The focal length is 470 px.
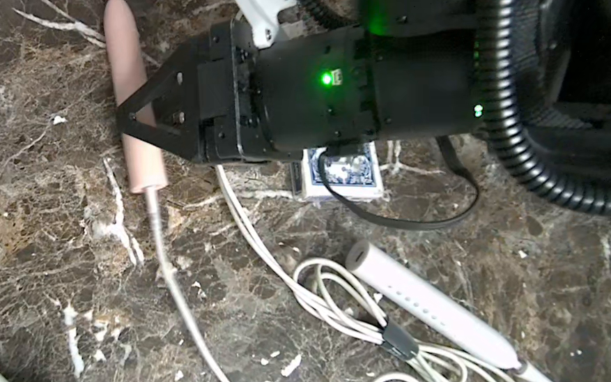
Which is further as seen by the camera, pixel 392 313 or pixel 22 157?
pixel 392 313

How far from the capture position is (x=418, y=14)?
0.188 metres

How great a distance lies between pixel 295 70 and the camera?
23.9cm

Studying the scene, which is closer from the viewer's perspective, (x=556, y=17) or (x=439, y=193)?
(x=556, y=17)

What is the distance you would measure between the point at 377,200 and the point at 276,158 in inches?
6.61

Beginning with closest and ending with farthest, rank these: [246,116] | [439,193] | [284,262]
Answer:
[246,116] → [284,262] → [439,193]

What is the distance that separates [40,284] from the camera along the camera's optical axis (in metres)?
0.258

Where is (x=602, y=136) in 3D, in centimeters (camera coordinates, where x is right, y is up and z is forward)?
(8.9, 1.7, 18.8)

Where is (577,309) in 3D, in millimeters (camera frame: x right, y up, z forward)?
(207, -88, 486)

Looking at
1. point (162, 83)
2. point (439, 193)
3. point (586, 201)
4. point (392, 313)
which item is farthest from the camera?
point (439, 193)

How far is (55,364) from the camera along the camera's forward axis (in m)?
0.254

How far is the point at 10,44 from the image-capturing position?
0.913ft

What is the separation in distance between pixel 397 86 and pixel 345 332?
0.608 feet

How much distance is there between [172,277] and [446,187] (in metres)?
0.251

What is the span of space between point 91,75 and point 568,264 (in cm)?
42.7

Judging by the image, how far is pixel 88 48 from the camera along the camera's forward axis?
31.0cm

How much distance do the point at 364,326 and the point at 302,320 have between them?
0.138ft

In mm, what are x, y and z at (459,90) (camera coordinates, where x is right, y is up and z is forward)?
(58, 40, 220)

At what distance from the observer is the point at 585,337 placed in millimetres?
482

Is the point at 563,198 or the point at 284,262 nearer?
the point at 563,198

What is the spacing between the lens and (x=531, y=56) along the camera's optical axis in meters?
0.191

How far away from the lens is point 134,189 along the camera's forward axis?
0.291 meters

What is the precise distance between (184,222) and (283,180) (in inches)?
3.38
